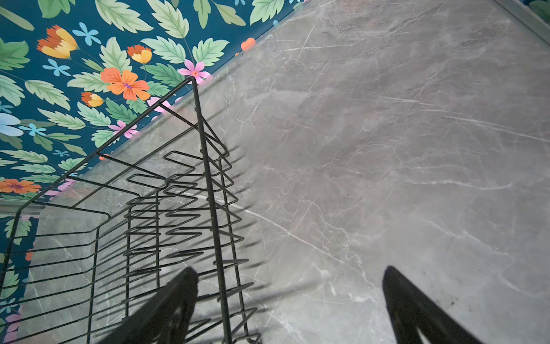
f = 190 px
Relative to the camera, point [319, 189] sits at a depth of 10 inches.
In this photo, of point [514, 147] and point [63, 243], the more distant one is point [63, 243].
Measured from the camera, point [478, 265] is 7 inches away.
The direct distance between point [426, 243] and point [166, 299] works out to 9 inches.
